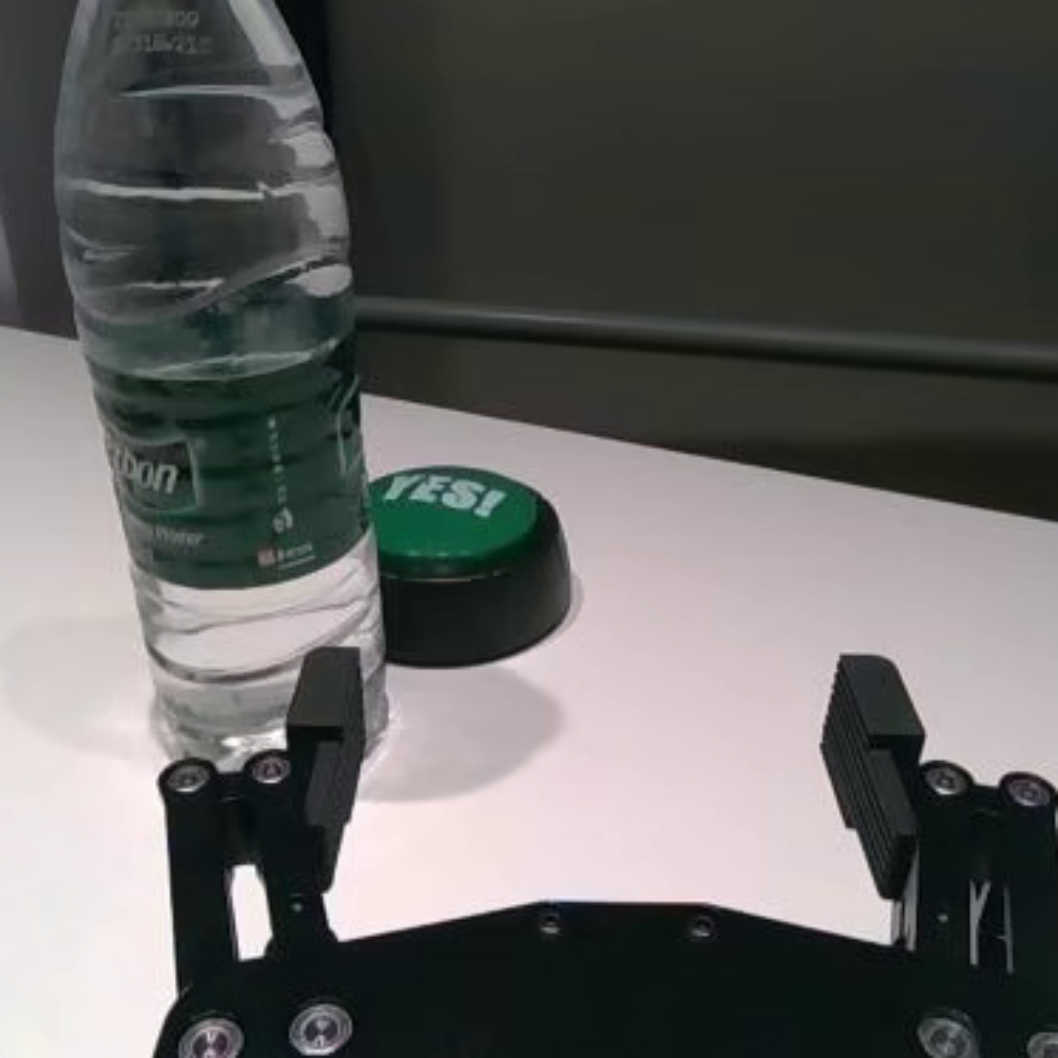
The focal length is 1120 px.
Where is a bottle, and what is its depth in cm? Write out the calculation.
Position in the image: (197, 177)
Opposite edges: (76, 324), (350, 274)
Size in the image = sqrt((350 - 76)^2 + (324 - 274)^2) = 279 px
Actual size: about 6.0 cm
Depth = focal length * actual size / size in the image = 1120 * 6.0 / 279 = 24.1 cm
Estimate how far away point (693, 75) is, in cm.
82.3
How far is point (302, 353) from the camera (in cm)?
24.8
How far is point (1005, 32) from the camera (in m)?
0.75
